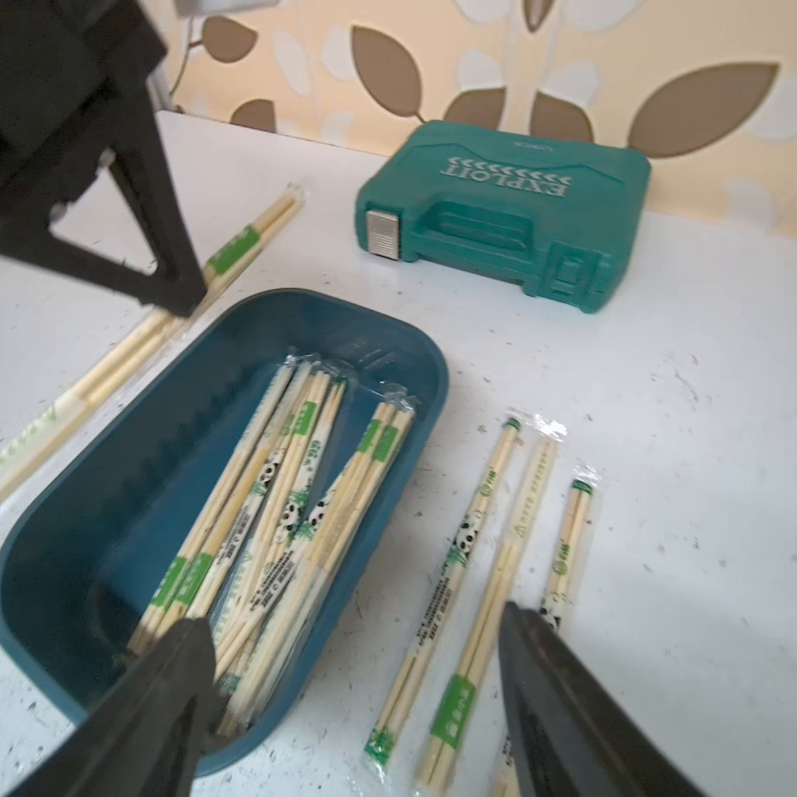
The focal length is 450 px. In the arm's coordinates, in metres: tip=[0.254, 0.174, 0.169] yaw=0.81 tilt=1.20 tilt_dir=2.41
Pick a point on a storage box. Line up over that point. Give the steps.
Storage box: at (31, 552)
Going straight down, the gripper lands at: (372, 743)
Gap right in the picture: about -0.170 m
Gap up in the picture: about 0.069 m
Picture right, in the arm's axes = (cos(yaw), sin(yaw)) = (cos(0.81), sin(0.81)) = (0.689, 0.724)
Picture up, in the arm's axes = (-sin(yaw), cos(yaw)) = (-0.724, 0.689)
Move = gap right * picture right + gap up * picture up = -0.170 * (0.689, 0.724) + 0.069 * (-0.724, 0.689) = (-0.167, -0.076) m
Target = tip + move = (0.254, 0.174) + (-0.167, -0.076) = (0.087, 0.098) m
Distance to move = sqrt((-0.167)^2 + (-0.076)^2) = 0.183 m
Lined up before moving (within 0.02 m)? 0.183 >= 0.02, so no
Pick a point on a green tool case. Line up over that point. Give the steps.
Green tool case: at (501, 206)
Going straight down, the gripper lands at: (372, 743)
Gap right in the picture: about 0.128 m
Gap up in the picture: about 0.358 m
Picture right, in the arm's axes = (cos(yaw), sin(yaw)) = (cos(0.81), sin(0.81)) = (0.689, 0.724)
Picture up, in the arm's axes = (-sin(yaw), cos(yaw)) = (-0.724, 0.689)
Move = gap right * picture right + gap up * picture up = 0.128 * (0.689, 0.724) + 0.358 * (-0.724, 0.689) = (-0.171, 0.339) m
Target = tip + move = (0.254, 0.174) + (-0.171, 0.339) = (0.083, 0.513) m
Distance to move = sqrt((-0.171)^2 + 0.339^2) = 0.380 m
Lined up before moving (within 0.02 m)? 0.380 >= 0.02, so no
